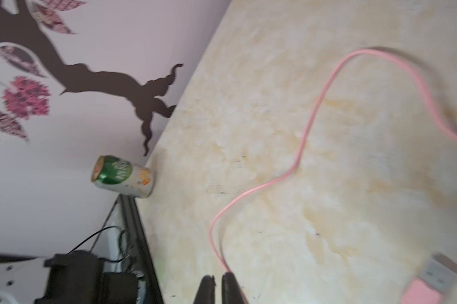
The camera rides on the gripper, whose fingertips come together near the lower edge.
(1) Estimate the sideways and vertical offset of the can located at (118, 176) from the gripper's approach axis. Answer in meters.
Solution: left: 0.188, down: 0.151
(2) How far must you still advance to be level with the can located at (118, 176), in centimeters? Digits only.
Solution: 32.6
